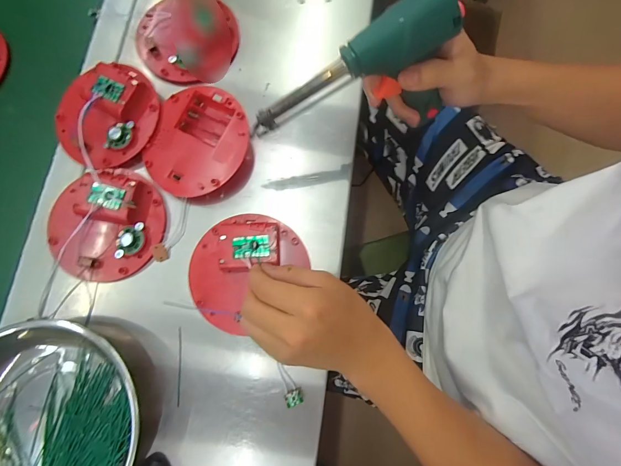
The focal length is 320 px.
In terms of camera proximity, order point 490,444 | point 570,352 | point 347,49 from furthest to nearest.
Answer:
point 490,444 → point 347,49 → point 570,352

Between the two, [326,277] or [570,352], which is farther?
[326,277]

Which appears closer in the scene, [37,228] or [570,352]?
[570,352]

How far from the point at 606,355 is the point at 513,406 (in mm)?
135

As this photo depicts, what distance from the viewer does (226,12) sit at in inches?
15.30

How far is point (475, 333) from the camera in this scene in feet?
1.069

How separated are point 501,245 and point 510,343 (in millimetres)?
96

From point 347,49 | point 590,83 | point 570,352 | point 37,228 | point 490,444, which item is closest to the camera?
point 570,352

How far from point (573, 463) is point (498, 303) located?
0.443 ft

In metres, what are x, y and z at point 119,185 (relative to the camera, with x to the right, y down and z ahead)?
(-0.199, -0.049, 0.330)

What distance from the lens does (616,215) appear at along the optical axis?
0.249 m

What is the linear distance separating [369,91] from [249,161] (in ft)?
0.533

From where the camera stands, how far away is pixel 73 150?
35.6 centimetres

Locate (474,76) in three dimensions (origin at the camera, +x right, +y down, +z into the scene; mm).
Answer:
(144, -137, 277)

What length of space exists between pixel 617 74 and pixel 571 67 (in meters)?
0.047

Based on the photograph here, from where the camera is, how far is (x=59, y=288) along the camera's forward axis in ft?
1.101

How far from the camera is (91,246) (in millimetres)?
337

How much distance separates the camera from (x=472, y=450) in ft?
0.847

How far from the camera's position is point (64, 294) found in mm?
332

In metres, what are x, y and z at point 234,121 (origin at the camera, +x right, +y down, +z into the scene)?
(-0.079, -0.116, 0.329)

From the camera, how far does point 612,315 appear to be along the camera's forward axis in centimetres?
19.4

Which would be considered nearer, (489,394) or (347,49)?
(347,49)

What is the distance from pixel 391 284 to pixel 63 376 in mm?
422
